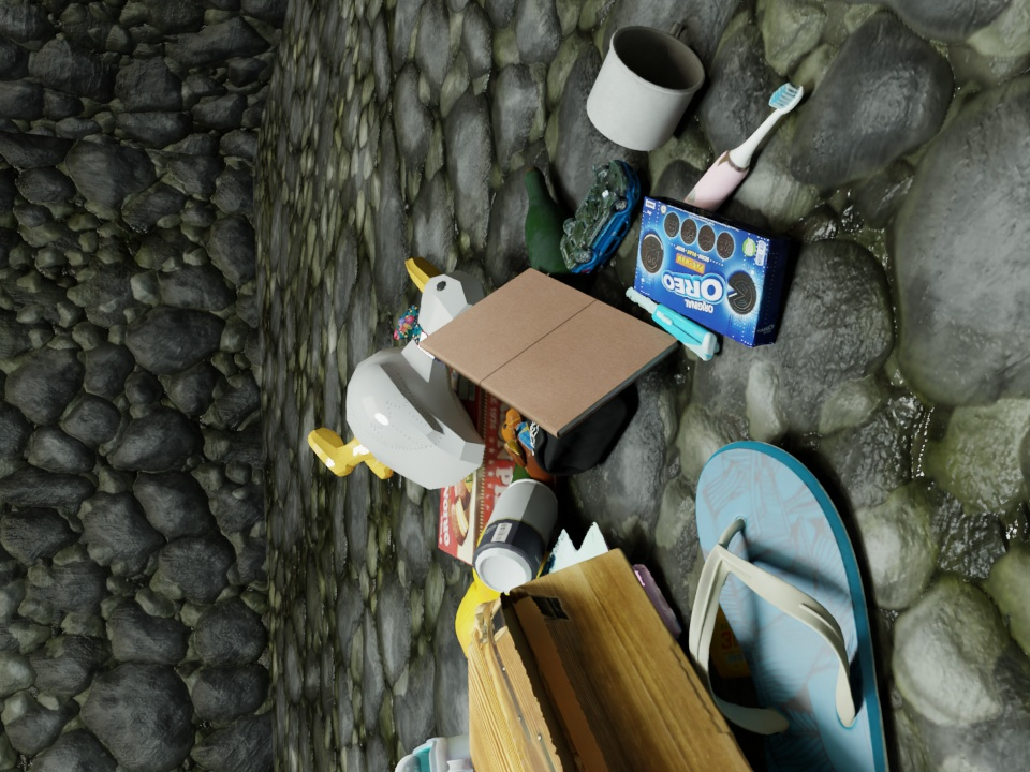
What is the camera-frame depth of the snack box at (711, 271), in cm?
76.2
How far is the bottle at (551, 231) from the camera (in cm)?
104.0
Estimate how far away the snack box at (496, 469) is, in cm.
118.7
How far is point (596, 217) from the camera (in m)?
0.915
